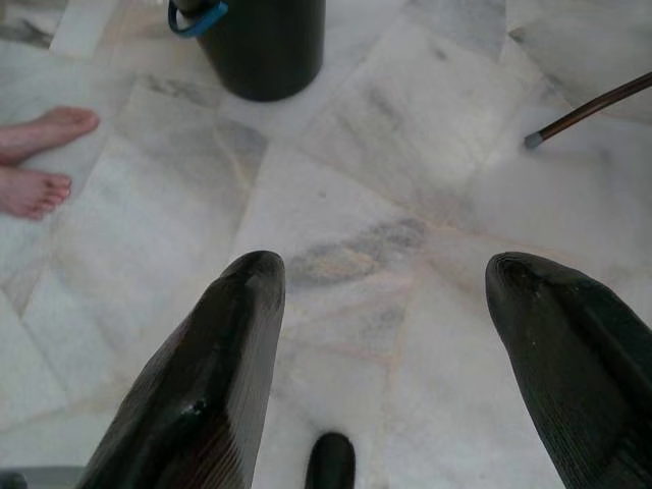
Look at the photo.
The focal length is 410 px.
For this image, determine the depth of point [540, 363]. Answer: about 7.8 centimeters
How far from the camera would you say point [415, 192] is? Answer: about 75.6 centimeters
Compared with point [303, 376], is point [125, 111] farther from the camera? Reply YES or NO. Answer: YES
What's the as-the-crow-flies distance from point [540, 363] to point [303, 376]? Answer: about 62.7 centimeters
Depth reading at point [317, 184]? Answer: about 77.3 centimeters
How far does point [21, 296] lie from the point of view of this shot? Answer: about 74.7 centimeters
